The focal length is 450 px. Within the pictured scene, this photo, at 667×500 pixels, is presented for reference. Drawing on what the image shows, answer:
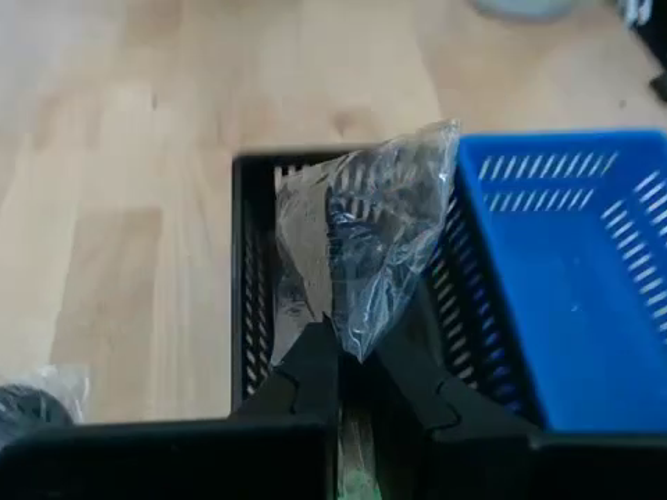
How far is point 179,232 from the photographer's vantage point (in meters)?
0.250

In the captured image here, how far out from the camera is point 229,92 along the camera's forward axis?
312 mm

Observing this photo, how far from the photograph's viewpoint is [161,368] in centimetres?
21.1

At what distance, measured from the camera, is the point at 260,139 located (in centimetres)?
29.2

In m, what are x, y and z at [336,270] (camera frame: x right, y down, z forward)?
(0.001, 0.004, 0.095)

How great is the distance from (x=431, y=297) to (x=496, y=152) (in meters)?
0.081

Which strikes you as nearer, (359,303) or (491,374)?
(359,303)

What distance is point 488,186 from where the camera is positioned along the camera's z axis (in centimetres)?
24.7

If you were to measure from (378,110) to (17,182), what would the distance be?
0.770 ft

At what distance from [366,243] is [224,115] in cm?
23.5

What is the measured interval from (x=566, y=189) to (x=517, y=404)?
14.2 cm

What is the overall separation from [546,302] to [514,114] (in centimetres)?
14.6

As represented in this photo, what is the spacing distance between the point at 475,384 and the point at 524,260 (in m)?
0.091

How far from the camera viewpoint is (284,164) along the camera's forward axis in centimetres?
22.0

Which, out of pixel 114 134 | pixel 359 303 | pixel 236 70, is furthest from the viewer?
pixel 236 70

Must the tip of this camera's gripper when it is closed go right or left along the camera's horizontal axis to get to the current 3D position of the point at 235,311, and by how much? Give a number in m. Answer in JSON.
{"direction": "left", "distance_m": 0.040}

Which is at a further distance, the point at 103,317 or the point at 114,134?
the point at 114,134

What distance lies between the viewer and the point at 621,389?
0.720 ft

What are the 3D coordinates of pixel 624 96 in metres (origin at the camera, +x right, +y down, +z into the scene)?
(0.212, -0.112, 0.339)

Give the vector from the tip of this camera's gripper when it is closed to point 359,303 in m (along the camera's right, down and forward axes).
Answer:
(0.001, -0.009, -0.019)

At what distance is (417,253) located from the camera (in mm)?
99

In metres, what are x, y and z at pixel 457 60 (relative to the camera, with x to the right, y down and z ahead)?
(0.094, -0.144, 0.349)

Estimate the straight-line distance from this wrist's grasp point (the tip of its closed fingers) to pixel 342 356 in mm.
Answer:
24

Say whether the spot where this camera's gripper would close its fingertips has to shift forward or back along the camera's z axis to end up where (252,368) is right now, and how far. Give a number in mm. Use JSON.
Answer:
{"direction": "forward", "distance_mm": 56}

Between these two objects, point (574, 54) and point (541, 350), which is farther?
point (574, 54)

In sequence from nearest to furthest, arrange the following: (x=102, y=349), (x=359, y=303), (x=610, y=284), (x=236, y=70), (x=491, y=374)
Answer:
(x=359, y=303)
(x=491, y=374)
(x=102, y=349)
(x=610, y=284)
(x=236, y=70)

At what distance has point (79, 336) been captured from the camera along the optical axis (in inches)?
8.45
